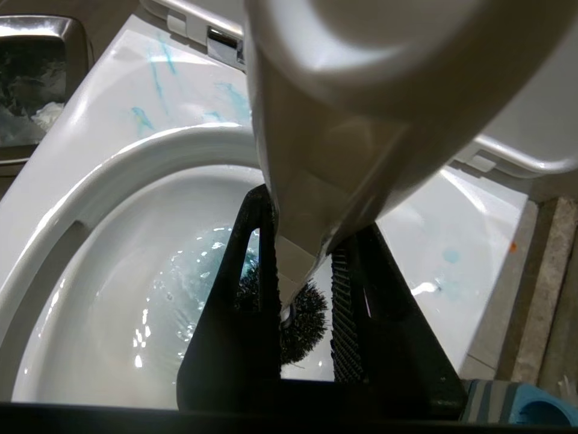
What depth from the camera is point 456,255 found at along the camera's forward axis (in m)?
0.32

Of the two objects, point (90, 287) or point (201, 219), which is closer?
point (90, 287)

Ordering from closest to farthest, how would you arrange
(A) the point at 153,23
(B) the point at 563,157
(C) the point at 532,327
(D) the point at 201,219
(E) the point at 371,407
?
(E) the point at 371,407 → (B) the point at 563,157 → (A) the point at 153,23 → (D) the point at 201,219 → (C) the point at 532,327

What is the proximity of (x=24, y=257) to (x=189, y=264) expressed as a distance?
7.40 inches

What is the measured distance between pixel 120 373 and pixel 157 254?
4.92 inches

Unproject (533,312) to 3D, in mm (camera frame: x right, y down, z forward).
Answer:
(433, 170, 710)

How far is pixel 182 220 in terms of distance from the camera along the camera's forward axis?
41.4 centimetres

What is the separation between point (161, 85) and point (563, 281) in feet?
2.55

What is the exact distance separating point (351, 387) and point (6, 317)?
30.9 cm

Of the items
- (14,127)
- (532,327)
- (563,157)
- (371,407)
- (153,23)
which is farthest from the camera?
(532,327)

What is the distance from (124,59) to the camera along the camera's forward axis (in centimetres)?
34.2

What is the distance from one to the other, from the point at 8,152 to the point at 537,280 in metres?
0.86

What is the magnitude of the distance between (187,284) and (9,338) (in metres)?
0.19

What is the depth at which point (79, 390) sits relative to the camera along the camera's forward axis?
33.8 cm

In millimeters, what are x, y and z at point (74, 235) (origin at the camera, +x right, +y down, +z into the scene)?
(-190, 16, 327)

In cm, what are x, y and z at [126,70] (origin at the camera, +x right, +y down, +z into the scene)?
(-14.8, -13.3, 33.9)

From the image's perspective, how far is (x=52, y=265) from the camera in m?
0.31

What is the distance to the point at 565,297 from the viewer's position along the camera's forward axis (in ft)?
2.40

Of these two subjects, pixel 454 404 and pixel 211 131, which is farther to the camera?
pixel 211 131

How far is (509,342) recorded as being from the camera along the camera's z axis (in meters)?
0.72

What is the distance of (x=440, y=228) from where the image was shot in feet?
1.08

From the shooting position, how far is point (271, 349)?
0.07 m

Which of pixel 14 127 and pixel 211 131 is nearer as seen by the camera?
pixel 211 131
